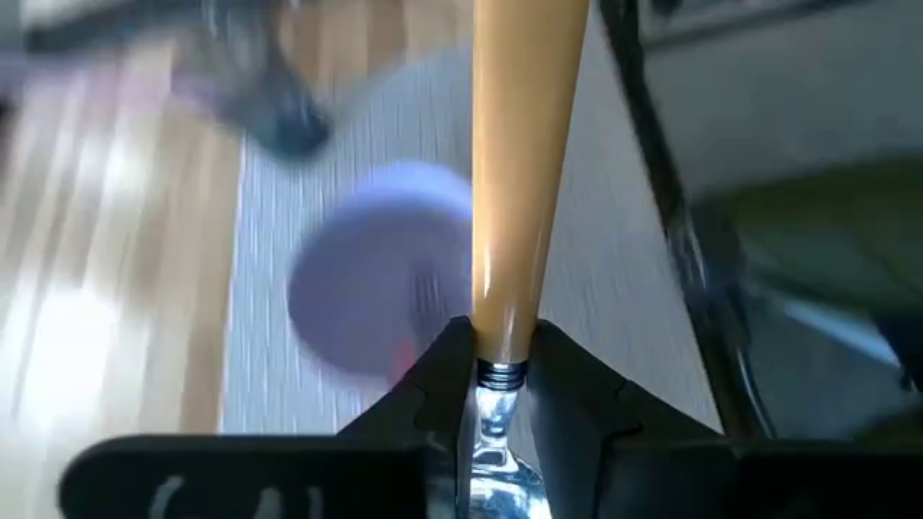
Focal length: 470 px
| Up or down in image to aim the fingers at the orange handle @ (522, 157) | Up |
